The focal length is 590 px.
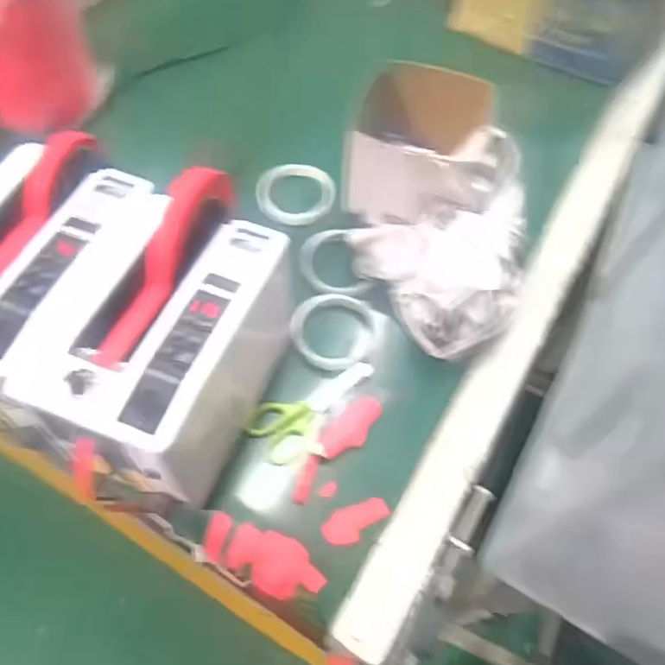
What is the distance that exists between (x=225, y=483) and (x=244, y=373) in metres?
0.102

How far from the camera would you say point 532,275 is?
2.155 feet

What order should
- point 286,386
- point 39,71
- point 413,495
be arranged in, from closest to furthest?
point 413,495, point 286,386, point 39,71

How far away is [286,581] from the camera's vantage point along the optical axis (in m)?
0.501

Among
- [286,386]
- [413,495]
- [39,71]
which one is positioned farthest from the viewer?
[39,71]

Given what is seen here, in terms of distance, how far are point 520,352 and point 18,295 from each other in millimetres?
462

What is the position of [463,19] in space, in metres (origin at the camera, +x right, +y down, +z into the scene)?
(0.198, -0.474, 0.890)

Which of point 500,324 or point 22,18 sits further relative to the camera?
point 22,18

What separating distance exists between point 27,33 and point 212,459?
1.710 ft

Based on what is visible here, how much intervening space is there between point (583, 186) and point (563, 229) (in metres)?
0.081

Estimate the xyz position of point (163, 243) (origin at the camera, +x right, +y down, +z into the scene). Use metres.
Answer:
(-0.137, -0.072, 0.476)

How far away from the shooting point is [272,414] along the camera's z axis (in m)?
0.559

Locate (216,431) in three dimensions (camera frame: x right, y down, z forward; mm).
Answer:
(-101, 86, 511)

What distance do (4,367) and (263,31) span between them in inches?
29.55

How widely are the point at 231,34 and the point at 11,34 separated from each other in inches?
15.25

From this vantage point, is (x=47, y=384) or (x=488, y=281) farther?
(x=488, y=281)

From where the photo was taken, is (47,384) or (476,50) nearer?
(47,384)

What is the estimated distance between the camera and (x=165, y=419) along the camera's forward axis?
1.343 feet

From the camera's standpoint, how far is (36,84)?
694mm

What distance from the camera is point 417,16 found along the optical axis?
0.929 metres

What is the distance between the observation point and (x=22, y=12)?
0.638m

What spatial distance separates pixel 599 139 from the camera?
2.546 ft

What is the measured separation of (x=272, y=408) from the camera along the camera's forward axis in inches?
22.08
